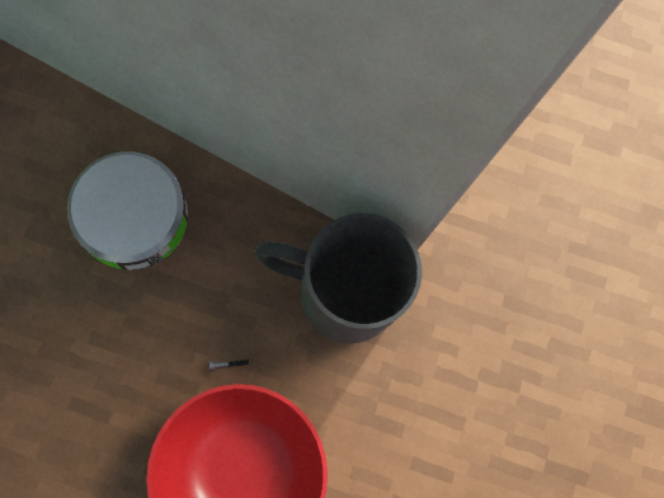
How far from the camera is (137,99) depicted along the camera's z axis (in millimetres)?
566

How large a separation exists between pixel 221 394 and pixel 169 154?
198mm

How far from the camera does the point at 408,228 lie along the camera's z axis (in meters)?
0.518

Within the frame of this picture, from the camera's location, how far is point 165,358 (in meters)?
0.560

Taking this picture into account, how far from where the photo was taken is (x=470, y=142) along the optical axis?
35.5 cm

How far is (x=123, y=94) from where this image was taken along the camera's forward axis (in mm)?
573

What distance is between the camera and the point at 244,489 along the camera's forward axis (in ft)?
1.770

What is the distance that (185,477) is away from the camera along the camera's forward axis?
533 millimetres

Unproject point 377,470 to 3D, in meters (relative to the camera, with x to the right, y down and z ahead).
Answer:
(0.034, 0.163, 0.553)

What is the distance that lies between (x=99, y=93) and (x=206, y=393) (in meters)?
0.262

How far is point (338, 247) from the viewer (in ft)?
1.865

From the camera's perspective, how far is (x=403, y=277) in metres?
0.539

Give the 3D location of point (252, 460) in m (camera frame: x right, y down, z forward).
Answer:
(-0.058, 0.154, 0.544)

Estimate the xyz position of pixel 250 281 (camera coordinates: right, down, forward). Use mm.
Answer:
(-62, 25, 577)

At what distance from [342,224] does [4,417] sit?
0.286 meters

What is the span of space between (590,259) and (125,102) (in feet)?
1.270

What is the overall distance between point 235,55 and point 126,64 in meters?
0.137
